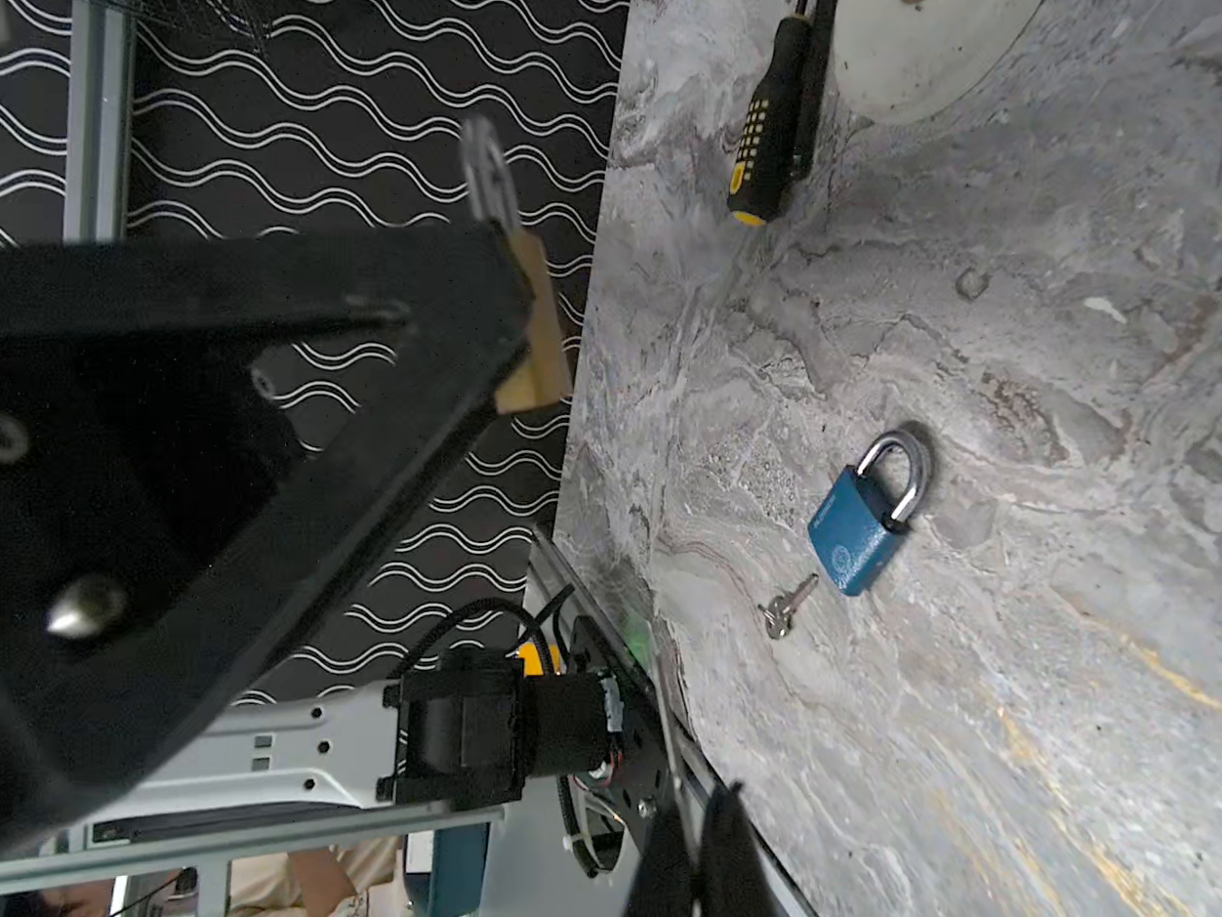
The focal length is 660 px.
Picture-wise, is the blue padlock up or down from the white tape roll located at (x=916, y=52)? Down
Is the blue padlock narrow enough for a 10 mm grip? Answer yes or no. No
The direction from the thin metal key to the white tape roll in the image: down or up? Up
With the gripper camera fixed, should the blue padlock be shifted right or left to centre it horizontally? Left
Tell me which way the white tape roll should move sideways to be centred in the frame. Left
